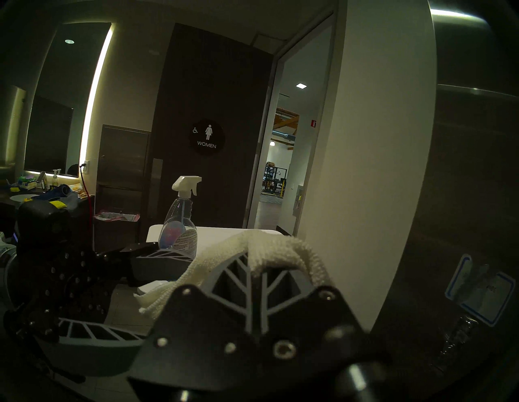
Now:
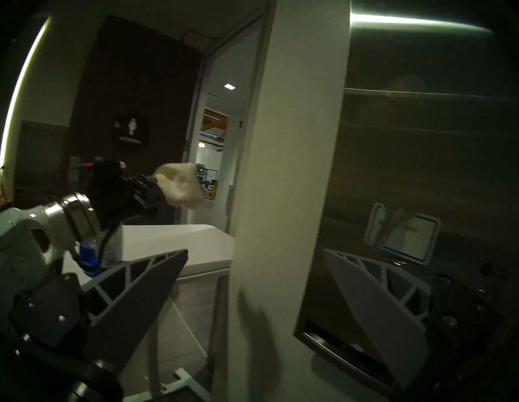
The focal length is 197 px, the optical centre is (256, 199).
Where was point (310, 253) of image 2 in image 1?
[383, 289]
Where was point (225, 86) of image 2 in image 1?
[297, 86]
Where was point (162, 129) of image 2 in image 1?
[235, 133]
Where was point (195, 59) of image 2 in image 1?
[266, 62]
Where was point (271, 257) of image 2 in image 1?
[338, 283]
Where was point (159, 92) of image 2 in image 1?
[232, 97]
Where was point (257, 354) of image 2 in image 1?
hidden
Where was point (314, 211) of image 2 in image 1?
[393, 244]
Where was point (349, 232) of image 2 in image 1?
[430, 282]
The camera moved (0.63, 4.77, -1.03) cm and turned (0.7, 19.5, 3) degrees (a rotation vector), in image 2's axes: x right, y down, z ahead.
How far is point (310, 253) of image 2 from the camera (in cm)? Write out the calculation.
Same point in image 1: (383, 289)
Lens distortion: too large to triangulate
Estimated depth: about 38.2 cm
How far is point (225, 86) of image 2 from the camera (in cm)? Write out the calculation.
Same point in image 1: (297, 86)
Lens distortion: small
Corrected for the turn = (297, 86) rotated by (-0.7, -19.5, -3) degrees = (223, 90)
Disparity in y = 90 - 86 = 4 px, too small to triangulate
Estimated depth: about 291.1 cm
